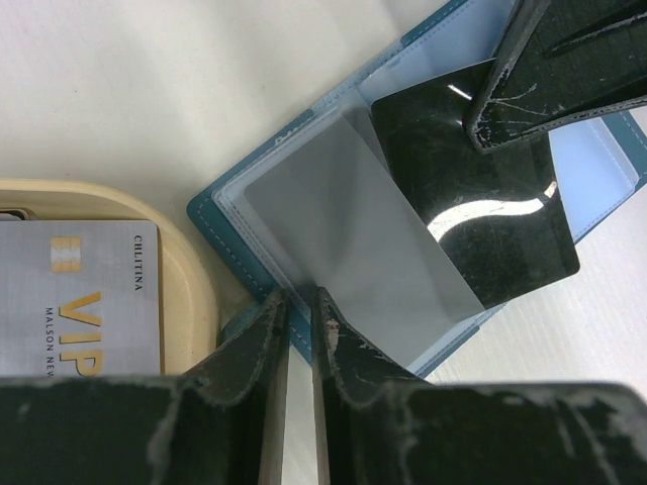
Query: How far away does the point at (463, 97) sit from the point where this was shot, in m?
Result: 0.151 m
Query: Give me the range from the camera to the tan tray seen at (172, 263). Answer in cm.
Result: 13.7 cm
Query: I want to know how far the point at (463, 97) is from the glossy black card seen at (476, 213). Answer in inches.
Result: 1.6 in
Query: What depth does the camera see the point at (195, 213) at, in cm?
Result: 14.4 cm
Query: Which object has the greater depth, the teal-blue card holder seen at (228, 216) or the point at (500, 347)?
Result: the point at (500, 347)
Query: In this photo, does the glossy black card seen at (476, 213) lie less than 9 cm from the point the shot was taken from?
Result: nope
